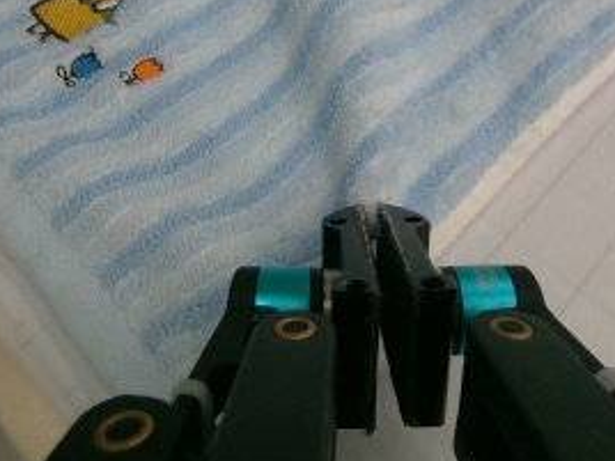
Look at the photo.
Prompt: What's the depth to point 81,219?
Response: Roughly 12.2 cm.

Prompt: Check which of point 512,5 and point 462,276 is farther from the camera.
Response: Point 512,5.

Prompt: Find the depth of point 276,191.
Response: Roughly 12.9 cm.

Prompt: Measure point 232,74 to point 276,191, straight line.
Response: Roughly 4.1 cm.

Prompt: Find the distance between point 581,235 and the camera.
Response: Roughly 12.2 cm.

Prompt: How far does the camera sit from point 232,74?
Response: Roughly 14.4 cm.

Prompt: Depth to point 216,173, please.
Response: Roughly 13.0 cm.

